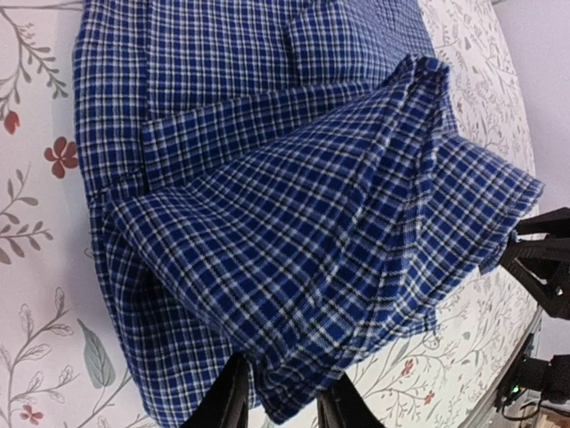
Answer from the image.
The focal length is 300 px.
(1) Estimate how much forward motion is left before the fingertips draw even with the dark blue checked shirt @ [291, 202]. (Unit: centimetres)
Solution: 1.7 centimetres
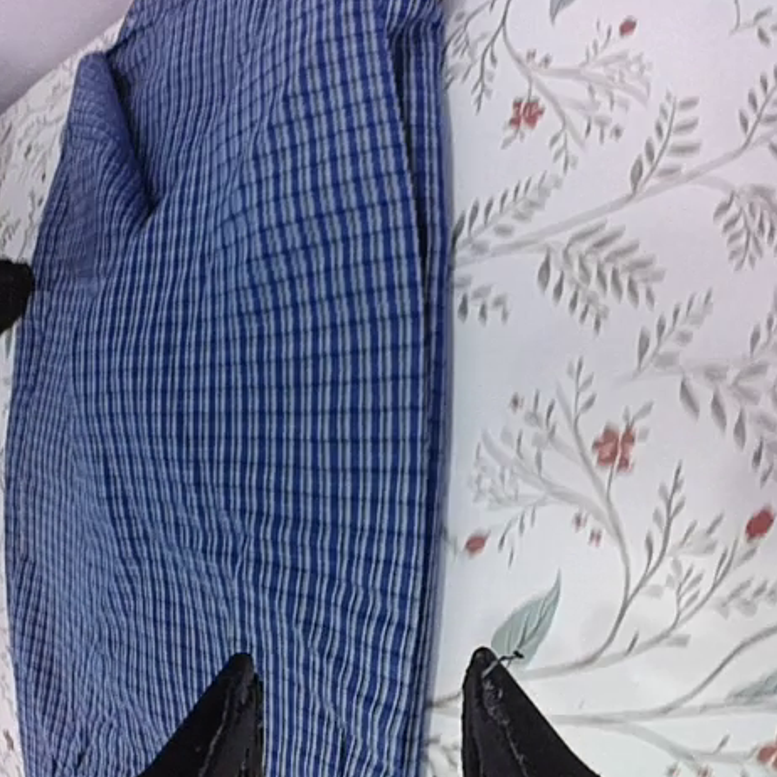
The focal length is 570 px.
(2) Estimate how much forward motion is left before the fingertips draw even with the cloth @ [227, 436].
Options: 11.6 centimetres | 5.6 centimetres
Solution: 11.6 centimetres
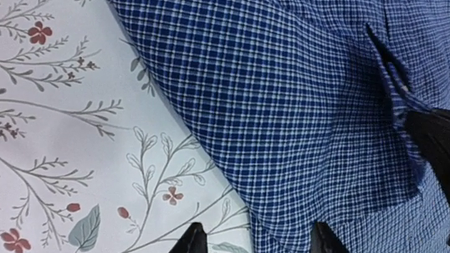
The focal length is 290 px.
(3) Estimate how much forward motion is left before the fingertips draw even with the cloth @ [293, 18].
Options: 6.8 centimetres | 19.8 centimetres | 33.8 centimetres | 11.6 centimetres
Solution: 11.6 centimetres
